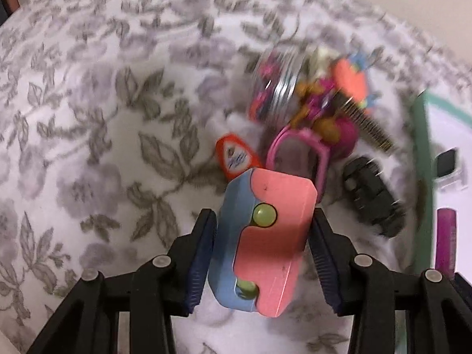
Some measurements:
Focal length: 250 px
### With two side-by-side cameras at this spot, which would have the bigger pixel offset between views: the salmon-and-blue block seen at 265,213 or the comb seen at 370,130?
the salmon-and-blue block

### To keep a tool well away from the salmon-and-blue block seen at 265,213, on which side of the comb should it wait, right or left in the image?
right

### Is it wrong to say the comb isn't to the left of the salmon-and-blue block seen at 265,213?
no

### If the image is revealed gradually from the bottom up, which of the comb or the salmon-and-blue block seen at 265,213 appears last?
the comb

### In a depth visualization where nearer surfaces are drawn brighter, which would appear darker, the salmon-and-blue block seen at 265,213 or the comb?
the comb

